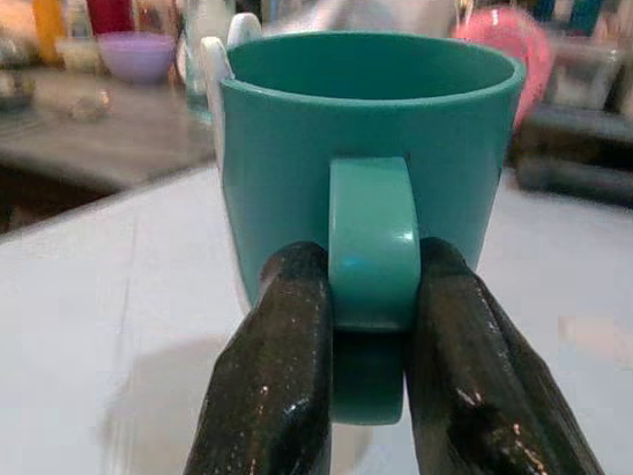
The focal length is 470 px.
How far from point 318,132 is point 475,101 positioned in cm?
3.3

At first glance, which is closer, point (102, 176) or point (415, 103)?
point (415, 103)

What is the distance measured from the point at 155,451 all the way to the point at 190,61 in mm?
600

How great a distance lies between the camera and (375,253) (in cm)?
7.6

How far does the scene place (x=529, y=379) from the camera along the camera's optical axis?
61 millimetres

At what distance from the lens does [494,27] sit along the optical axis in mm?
523

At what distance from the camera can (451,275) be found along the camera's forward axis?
76 millimetres

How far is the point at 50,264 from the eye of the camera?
295mm

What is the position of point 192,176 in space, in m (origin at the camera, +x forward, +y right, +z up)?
(0.472, -0.124, 0.061)

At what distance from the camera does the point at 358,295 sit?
2.98 inches

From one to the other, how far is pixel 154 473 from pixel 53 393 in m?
0.063

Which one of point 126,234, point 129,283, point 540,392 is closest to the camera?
point 540,392

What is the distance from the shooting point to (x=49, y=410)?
190mm

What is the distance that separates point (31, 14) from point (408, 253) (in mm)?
1248

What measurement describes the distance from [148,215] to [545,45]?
468mm

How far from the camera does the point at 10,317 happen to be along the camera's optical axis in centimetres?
24.3

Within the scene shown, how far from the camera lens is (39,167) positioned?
1.579 ft

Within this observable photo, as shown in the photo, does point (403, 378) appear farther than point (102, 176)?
No

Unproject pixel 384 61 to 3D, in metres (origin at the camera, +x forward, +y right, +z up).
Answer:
(0.166, 0.024, 0.062)

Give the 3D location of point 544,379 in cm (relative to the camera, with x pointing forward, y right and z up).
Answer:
(6.2, 3.0, -1.9)

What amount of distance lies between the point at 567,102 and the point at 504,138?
0.559m

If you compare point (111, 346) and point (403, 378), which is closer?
point (403, 378)

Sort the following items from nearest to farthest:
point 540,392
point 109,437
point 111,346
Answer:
point 540,392 < point 109,437 < point 111,346
